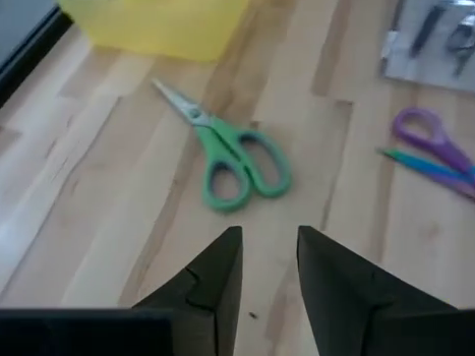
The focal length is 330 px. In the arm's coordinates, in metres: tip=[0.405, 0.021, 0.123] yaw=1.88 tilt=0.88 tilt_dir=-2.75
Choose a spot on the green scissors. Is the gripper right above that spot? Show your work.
Green scissors: at (223, 138)
Spot straight below the gripper: (275, 307)
Error right in the image ≈ -0.040 m
Error up in the image ≈ 0.141 m
Image right, in the arm's axes = (cos(yaw), sin(yaw)) = (cos(1.88), sin(1.88)) = (-0.304, 0.953)
Image up, in the arm's axes = (-sin(yaw), cos(yaw)) = (-0.953, -0.304)
Move = error right × image right + error up × image up = -0.040 × (-0.304, 0.953) + 0.141 × (-0.953, -0.304) = (-0.122, -0.081) m
New position = tip + move = (0.405, 0.021) + (-0.122, -0.081) = (0.283, -0.060) m
Length of the move = √((-0.122)² + (-0.081)²) = 0.146 m
Lined up (within 0.02 m)? 0.146 ≥ 0.02, so no
